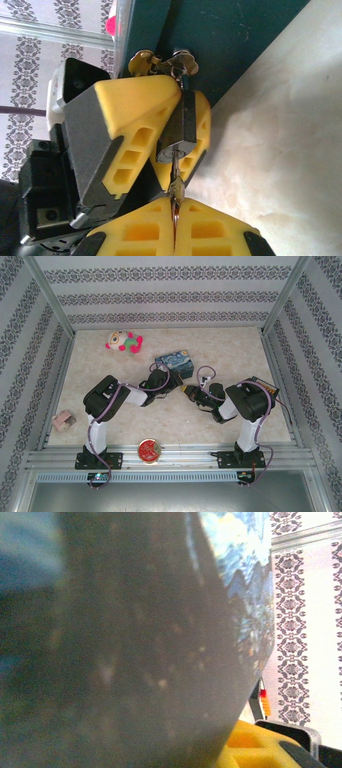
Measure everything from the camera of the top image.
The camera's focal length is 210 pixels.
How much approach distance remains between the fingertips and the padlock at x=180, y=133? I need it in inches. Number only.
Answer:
0.7
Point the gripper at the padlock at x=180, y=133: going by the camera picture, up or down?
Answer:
up
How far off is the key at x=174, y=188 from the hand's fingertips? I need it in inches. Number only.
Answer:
0.4
